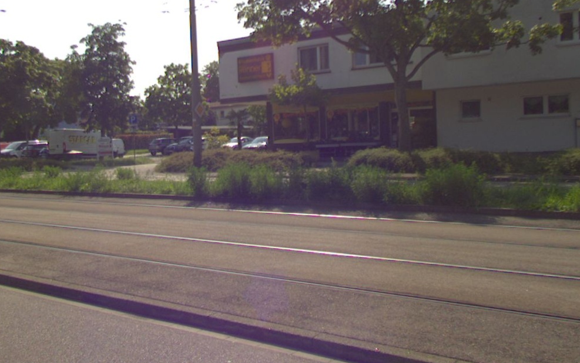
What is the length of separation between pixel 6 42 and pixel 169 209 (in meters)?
31.4

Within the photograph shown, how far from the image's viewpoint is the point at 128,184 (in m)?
15.9

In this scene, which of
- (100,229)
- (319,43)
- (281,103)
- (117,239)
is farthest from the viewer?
(319,43)

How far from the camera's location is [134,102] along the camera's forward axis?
41.7 meters

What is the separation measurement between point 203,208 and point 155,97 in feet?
160

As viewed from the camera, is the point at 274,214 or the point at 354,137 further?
the point at 354,137

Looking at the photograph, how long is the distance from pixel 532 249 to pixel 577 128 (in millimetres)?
22199

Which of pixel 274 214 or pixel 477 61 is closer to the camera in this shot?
pixel 274 214

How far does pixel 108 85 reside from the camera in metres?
39.0

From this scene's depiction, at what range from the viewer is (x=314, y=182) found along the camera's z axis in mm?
12148

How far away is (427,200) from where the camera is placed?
1126 cm

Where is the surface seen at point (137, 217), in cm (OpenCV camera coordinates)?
(-304, 71, 1143)

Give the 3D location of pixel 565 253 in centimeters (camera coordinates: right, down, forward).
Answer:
(308, 78, 727)

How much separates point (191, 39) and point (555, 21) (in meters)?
15.5

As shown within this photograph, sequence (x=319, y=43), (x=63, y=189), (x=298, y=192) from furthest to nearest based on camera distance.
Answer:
(x=319, y=43) > (x=63, y=189) > (x=298, y=192)

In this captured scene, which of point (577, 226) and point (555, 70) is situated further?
point (555, 70)

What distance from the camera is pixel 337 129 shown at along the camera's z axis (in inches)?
1367

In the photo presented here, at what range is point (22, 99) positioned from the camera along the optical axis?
3621 cm

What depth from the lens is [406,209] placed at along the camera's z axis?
11145 millimetres

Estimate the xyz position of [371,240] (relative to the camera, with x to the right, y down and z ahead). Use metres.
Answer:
(1.07, 0.77, 8.24)

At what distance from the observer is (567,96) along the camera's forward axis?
1088 inches

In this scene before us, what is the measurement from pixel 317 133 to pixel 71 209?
2183 centimetres

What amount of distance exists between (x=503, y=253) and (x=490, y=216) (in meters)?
2.99
